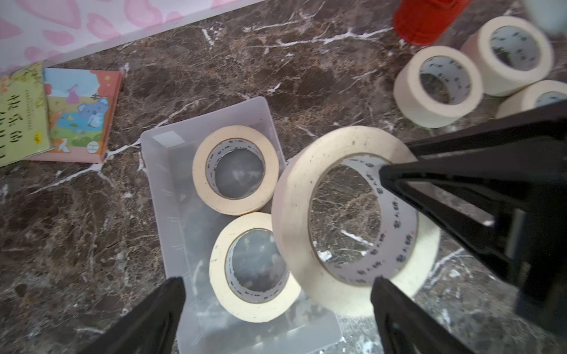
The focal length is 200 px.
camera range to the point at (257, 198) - 0.257 metres.
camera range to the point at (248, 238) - 0.285 metres.
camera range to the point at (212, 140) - 0.272 metres.
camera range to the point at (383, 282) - 0.089 metres.
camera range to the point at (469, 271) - 0.280 metres.
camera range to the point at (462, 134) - 0.114 metres.
